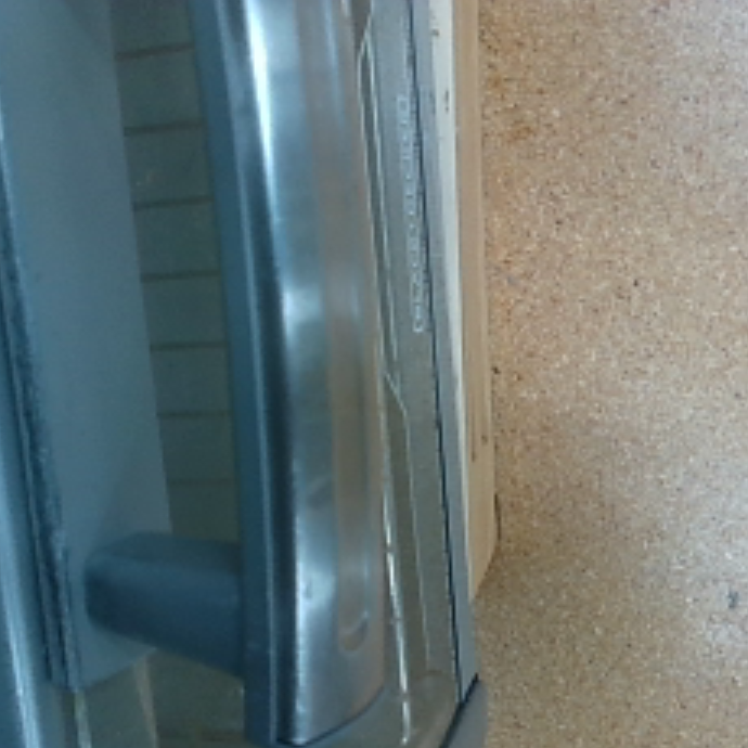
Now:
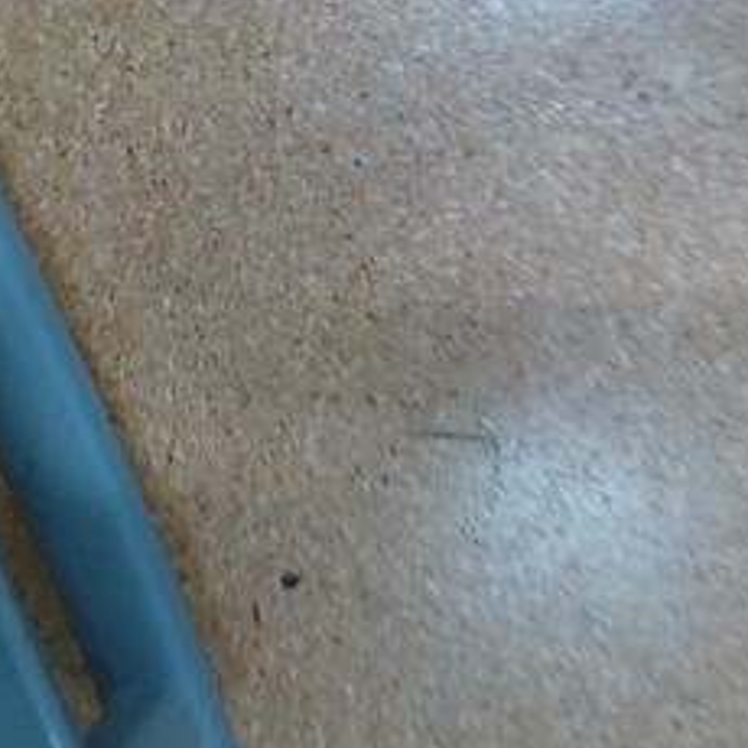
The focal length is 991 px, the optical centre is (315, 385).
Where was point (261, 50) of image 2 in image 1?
out of view
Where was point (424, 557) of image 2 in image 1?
out of view
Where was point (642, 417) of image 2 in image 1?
out of view
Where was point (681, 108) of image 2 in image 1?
out of view
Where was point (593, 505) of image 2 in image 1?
out of view
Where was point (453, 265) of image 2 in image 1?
out of view
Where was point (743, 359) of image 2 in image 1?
out of view
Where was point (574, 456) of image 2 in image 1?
out of view
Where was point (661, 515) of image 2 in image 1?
out of view
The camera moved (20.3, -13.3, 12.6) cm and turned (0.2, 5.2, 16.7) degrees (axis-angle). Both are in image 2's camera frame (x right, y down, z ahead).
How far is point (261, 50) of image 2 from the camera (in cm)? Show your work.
Same point in image 1: out of view, so can't triangulate
Depth by eye ≈ 17.8 cm
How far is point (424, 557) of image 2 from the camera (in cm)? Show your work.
Same point in image 1: out of view, so can't triangulate
Depth by eye ≈ 19.7 cm
